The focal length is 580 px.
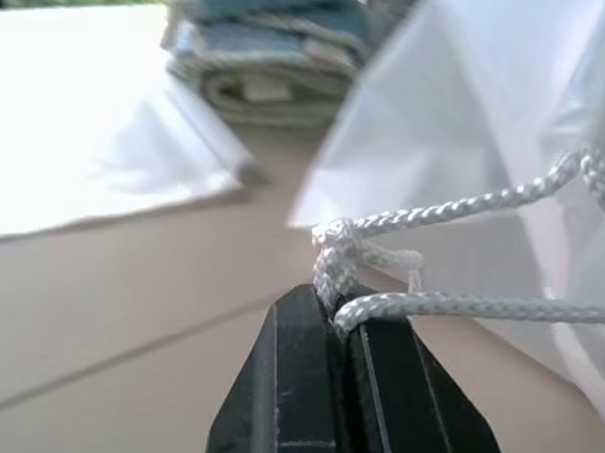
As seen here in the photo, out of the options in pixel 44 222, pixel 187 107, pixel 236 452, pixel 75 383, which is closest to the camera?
pixel 236 452

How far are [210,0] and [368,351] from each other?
356 mm

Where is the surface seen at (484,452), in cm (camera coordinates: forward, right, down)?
(6.2, 2.0, 2.5)

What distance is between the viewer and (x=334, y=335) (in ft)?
0.25

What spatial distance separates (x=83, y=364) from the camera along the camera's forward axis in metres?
0.22

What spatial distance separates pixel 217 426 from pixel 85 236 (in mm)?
249

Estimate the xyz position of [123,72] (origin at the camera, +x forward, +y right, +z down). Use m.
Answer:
(0.428, -0.133, -0.115)

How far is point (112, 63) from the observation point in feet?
1.43

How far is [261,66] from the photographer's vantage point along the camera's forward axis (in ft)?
1.28

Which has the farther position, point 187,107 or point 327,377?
point 187,107

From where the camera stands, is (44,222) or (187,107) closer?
(44,222)

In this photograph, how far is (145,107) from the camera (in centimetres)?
39.9

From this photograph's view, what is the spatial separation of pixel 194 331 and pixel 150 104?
0.701 ft

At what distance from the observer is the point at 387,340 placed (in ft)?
0.24

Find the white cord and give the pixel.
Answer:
(461, 213)

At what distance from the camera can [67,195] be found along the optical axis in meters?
0.32

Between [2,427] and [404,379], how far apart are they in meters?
0.18

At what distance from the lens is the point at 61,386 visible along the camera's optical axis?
0.688 feet
